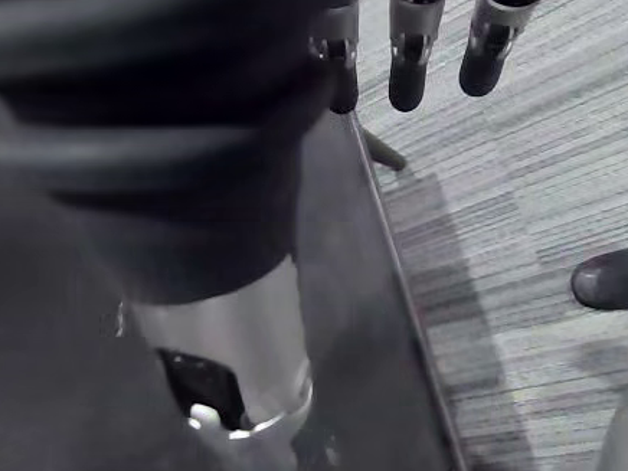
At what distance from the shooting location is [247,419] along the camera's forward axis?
0.08 meters

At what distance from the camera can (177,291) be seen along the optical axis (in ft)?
0.20

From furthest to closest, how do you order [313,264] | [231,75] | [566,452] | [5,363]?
[566,452] > [313,264] > [5,363] > [231,75]

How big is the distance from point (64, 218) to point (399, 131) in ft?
2.09

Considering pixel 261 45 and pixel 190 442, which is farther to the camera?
pixel 190 442

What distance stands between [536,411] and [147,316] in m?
0.68

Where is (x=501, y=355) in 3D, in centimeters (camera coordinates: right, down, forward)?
(27.7, 17.6, 63.5)

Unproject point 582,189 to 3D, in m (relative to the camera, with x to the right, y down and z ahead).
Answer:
(0.377, -0.065, 0.588)

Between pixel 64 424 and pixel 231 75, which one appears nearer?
pixel 231 75

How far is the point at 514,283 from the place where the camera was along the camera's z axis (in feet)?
2.06

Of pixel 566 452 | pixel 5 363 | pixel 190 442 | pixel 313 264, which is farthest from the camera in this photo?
pixel 566 452

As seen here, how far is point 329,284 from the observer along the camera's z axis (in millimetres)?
322

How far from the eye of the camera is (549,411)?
0.60 meters

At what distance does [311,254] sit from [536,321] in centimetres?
44.7

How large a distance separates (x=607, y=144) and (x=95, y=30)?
0.69 metres

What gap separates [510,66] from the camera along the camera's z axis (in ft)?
2.11

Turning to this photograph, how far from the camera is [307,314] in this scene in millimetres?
286

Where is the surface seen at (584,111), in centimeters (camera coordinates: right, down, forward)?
(38.3, -17.6, 58.9)

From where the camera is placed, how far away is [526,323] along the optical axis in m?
0.62

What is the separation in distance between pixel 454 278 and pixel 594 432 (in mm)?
268

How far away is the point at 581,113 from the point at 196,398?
680mm

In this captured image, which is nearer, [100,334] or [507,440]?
[100,334]

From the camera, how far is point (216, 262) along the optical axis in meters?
0.06
